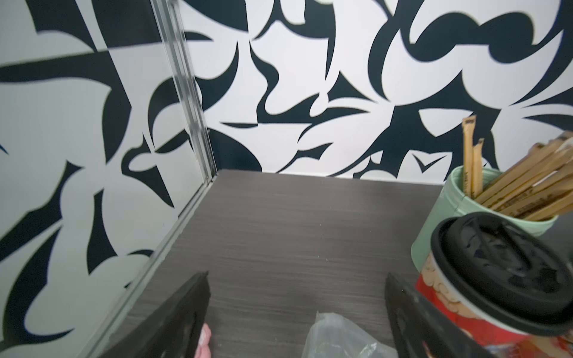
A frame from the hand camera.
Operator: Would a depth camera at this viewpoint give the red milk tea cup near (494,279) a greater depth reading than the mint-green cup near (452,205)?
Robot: No.
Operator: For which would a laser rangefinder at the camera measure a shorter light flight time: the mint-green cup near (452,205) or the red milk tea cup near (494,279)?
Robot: The red milk tea cup.
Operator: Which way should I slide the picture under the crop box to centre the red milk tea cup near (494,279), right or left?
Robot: Left.
